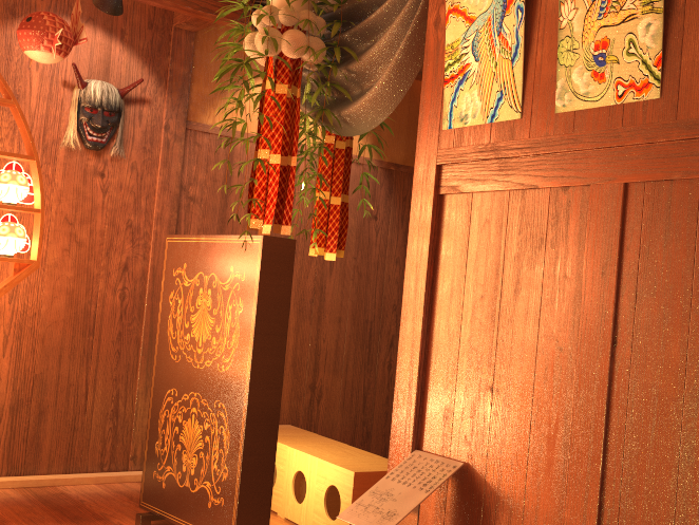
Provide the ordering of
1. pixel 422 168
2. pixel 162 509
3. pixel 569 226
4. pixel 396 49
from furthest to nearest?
pixel 162 509, pixel 396 49, pixel 422 168, pixel 569 226

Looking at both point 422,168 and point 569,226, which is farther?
point 422,168

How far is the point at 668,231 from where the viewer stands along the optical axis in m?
2.30

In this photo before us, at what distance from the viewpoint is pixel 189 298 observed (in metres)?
4.05

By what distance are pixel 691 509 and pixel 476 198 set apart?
120cm

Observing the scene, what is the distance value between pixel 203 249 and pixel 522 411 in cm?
178

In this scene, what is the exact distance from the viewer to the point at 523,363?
2.70 meters

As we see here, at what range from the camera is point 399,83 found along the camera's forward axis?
350 cm

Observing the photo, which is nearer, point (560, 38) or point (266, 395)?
point (560, 38)

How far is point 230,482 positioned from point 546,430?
150 cm

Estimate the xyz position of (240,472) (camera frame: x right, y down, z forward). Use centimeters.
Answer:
(-41, 79, 361)

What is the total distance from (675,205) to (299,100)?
194 centimetres

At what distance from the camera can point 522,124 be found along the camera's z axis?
2.77 metres

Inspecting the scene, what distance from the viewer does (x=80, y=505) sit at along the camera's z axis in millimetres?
4423

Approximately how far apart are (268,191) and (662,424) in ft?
6.58

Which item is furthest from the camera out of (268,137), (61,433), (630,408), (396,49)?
(61,433)

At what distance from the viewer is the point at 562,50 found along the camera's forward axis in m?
2.63

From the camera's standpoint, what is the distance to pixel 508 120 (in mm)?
2821

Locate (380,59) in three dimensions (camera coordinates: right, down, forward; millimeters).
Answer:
(121, -774, 3591)

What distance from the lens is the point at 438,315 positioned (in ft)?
10.0

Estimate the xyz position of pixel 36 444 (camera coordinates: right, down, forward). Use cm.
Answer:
(-153, 90, 485)

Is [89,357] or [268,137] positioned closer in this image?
[268,137]

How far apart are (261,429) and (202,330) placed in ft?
1.75
